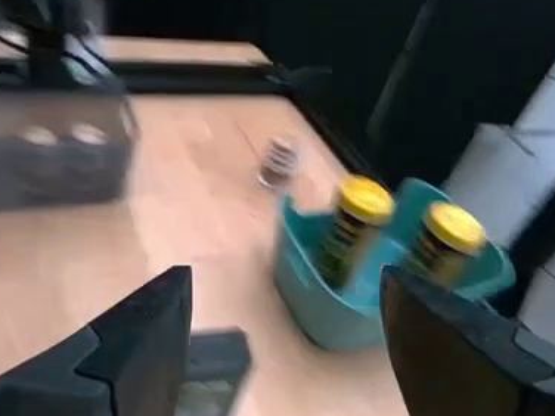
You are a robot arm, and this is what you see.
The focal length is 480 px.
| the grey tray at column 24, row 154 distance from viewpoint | 0.42 meters |
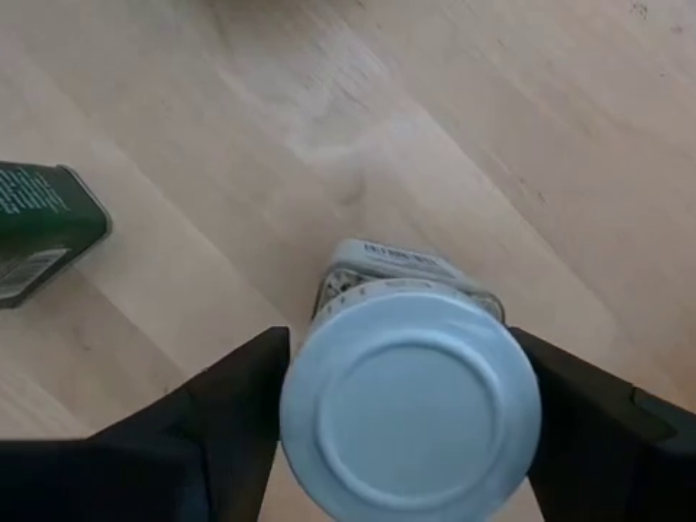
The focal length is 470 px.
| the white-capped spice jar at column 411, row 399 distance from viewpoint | 0.08 meters |
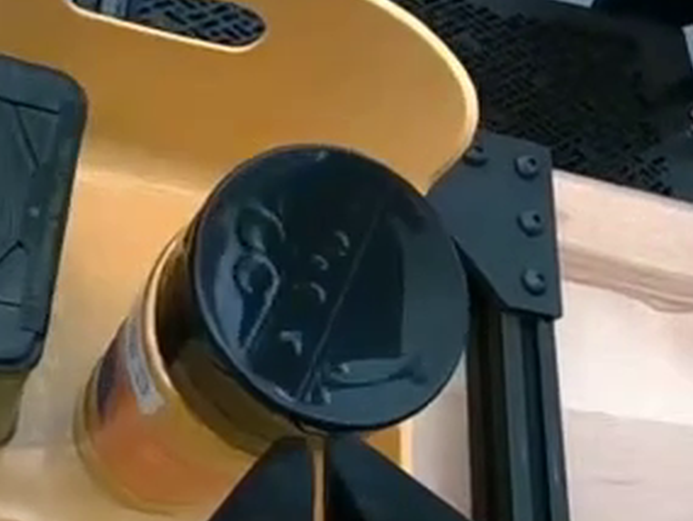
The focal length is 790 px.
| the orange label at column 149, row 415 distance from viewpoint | 0.13 meters |
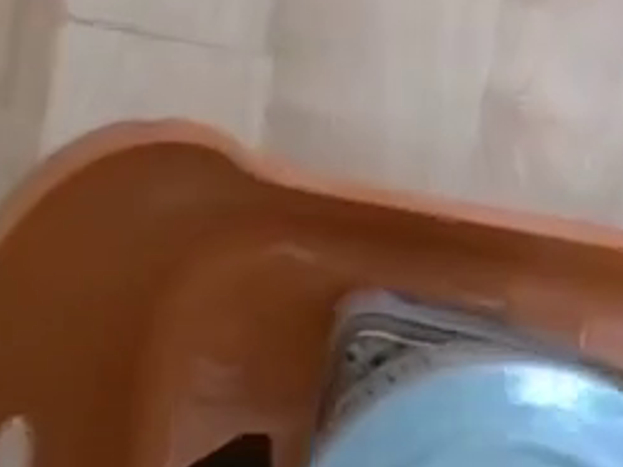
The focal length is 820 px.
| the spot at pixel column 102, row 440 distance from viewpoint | 0.16 meters |
